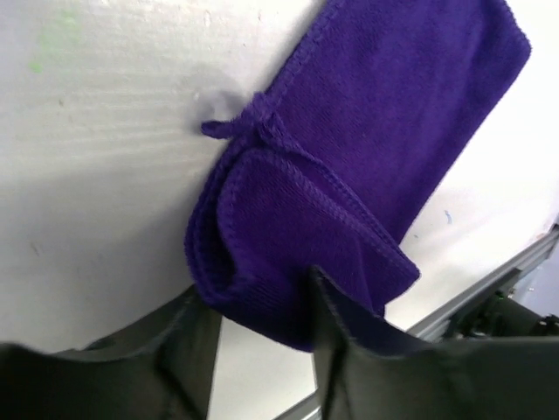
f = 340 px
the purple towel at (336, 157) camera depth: 6.1 in.
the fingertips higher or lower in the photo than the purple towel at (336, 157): Lower.
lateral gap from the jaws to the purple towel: 1.3 in to the right.
